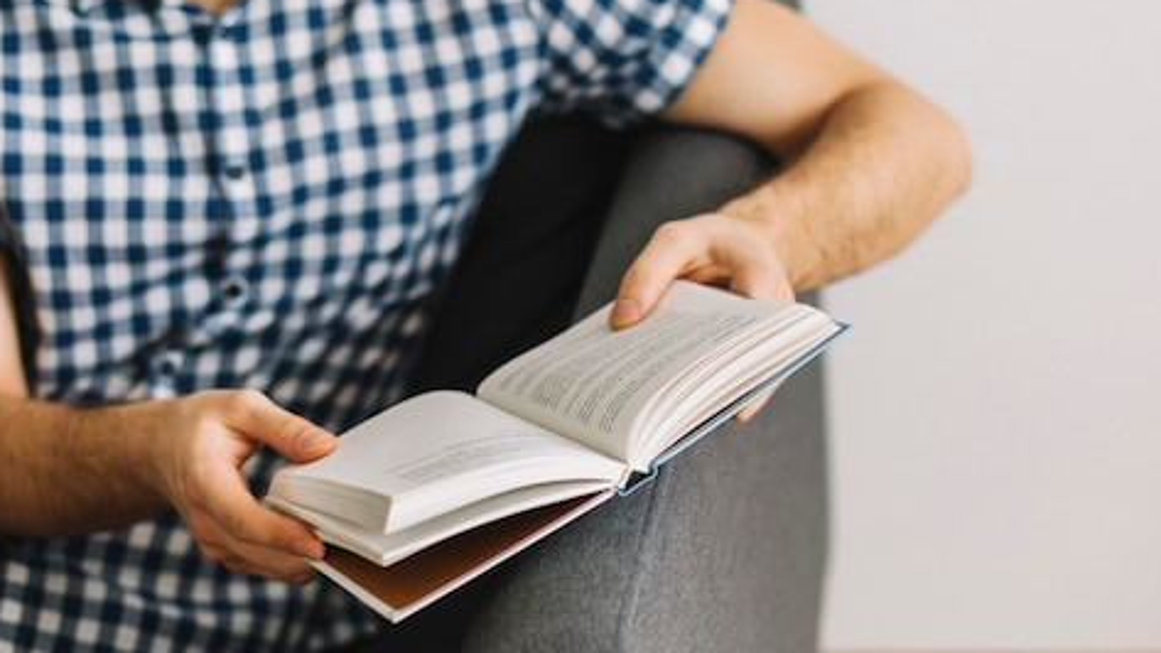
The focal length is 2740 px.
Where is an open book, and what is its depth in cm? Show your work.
Position in the image: (538, 443)
Edges: (317, 565), (818, 310)
Size in the image = √((818 − 317)² + (565 − 310)²) = 562 px
Actual size ≈ 25.1 cm
Distance = focal length × actual size ÷ size in the image = 2740 × 25.1 ÷ 562 = 122.4 cm
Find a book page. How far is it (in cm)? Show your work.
Position in the image: (433, 465)
Edges: (271, 487), (622, 465)
Size in the image = √((622 − 271)² + (487 − 465)²) = 352 px
Actual size ≈ 15.5 cm
Distance = focal length × actual size ÷ size in the image = 2740 × 15.5 ÷ 352 = 120.7 cm
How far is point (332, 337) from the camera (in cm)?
156.8
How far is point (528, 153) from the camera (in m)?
1.616
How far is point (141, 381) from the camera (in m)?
1.567
